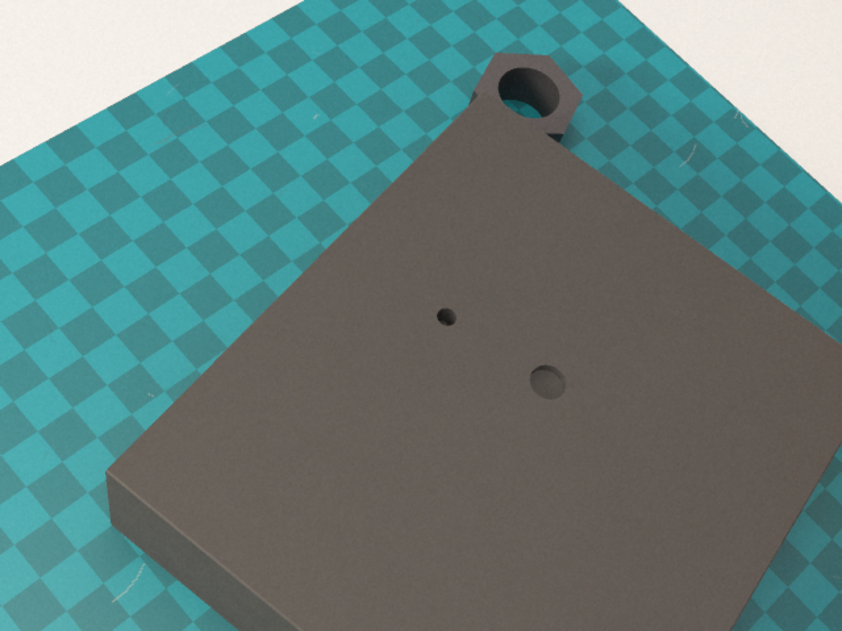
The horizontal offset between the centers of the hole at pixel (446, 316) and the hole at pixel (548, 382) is 32 millimeters.
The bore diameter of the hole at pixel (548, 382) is 10 millimeters.
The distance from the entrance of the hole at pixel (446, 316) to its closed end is 7 millimeters.
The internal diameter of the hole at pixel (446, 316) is 5 millimeters.
